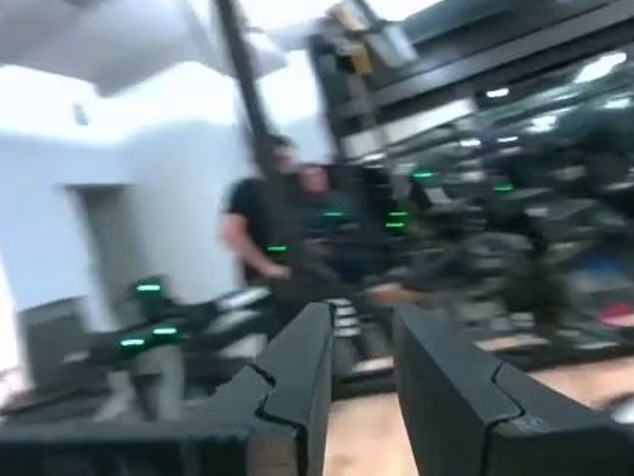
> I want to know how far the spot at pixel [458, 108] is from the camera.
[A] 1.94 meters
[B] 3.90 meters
B
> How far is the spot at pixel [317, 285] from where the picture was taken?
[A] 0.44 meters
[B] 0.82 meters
B
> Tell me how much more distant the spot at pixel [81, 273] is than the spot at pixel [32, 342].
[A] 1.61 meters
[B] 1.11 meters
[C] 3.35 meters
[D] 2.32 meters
A
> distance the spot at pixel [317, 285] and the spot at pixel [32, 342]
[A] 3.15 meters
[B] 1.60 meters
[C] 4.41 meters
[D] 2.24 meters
B
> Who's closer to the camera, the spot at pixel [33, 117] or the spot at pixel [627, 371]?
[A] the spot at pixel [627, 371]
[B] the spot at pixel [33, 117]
A
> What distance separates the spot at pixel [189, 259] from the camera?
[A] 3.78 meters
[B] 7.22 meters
A
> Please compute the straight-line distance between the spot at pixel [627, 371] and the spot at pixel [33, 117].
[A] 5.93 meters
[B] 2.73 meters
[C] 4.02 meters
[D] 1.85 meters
C
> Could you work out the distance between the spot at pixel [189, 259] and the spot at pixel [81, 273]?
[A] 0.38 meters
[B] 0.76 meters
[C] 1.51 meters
B
